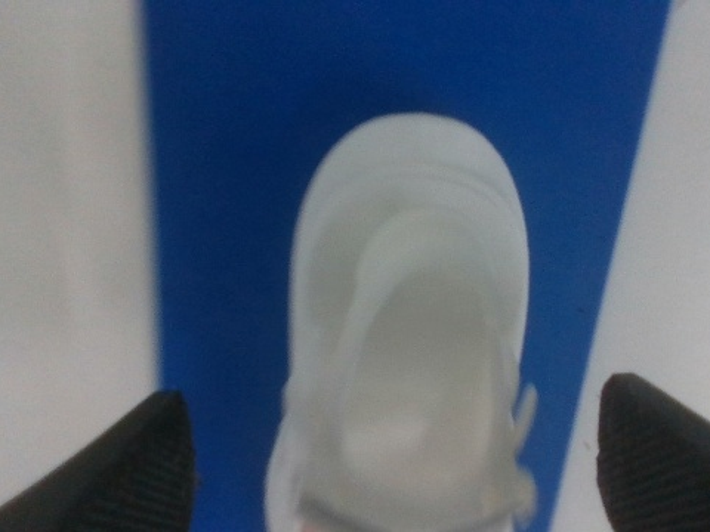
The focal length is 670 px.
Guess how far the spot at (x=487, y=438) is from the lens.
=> The depth is 15.2 centimetres.
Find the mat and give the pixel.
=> (x=231, y=176)
